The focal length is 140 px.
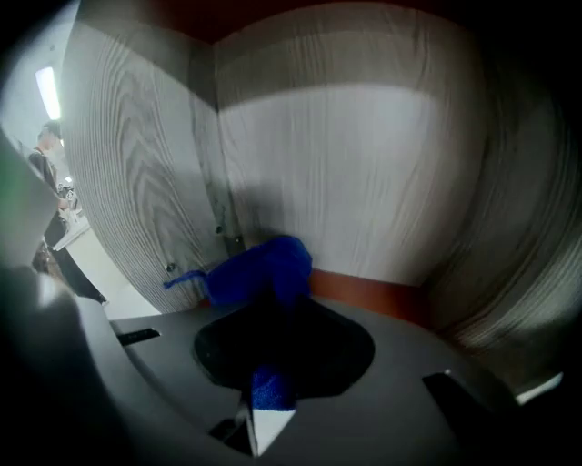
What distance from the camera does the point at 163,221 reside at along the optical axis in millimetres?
88

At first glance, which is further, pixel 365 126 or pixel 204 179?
pixel 204 179

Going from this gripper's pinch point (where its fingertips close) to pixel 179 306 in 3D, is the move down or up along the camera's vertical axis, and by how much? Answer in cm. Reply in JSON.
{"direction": "down", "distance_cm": 3.6}

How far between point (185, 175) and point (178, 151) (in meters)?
0.022

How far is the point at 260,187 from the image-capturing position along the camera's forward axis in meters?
0.139

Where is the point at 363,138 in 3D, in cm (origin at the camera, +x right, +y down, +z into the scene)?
(5.4, -6.7, 8.4)

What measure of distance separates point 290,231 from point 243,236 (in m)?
0.076

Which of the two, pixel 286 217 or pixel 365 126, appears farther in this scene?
pixel 286 217

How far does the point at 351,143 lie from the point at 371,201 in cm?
5.0

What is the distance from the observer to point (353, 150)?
0.092 meters

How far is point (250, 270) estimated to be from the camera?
0.111m

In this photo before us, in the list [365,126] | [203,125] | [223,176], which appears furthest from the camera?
[223,176]

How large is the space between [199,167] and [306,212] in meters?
0.113

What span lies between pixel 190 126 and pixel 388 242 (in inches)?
8.43

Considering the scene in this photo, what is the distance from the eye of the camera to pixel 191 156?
9.9 cm

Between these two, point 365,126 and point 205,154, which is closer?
point 365,126

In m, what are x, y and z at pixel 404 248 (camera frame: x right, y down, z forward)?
(0.112, 0.019, 0.113)

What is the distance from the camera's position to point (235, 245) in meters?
0.180

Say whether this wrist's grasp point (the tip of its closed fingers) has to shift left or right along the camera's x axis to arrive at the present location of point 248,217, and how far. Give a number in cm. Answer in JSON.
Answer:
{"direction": "left", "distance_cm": 4.6}

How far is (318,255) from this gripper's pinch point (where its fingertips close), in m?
0.067

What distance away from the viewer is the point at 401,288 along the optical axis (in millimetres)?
125

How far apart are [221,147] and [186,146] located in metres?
0.041

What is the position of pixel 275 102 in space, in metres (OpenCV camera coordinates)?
(-0.013, -0.105, 0.090)

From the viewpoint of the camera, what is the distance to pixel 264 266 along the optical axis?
11.1 centimetres

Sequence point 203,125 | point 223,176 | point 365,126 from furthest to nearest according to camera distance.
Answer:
point 223,176 → point 203,125 → point 365,126

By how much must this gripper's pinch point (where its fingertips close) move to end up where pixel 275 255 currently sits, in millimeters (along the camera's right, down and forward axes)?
(-6, -31, 10)

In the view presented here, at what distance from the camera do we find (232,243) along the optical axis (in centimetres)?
17.4
